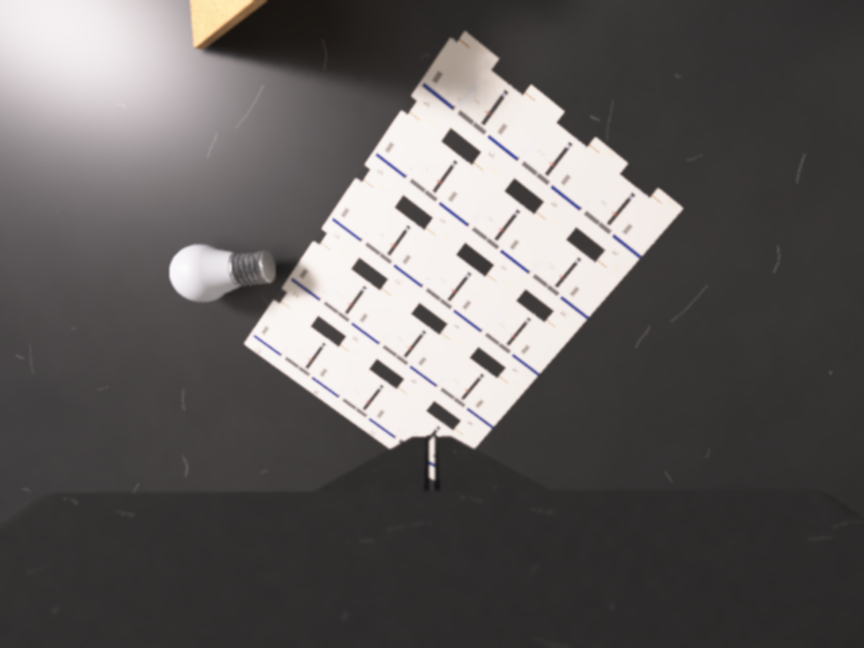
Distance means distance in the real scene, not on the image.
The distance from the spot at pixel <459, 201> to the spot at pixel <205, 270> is 196 mm.
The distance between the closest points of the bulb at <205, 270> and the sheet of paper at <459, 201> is 14 mm.
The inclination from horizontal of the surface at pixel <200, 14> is 46°.
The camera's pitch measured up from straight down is 14°.
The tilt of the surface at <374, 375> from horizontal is 0°.
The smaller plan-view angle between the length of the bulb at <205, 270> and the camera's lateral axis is 7°.
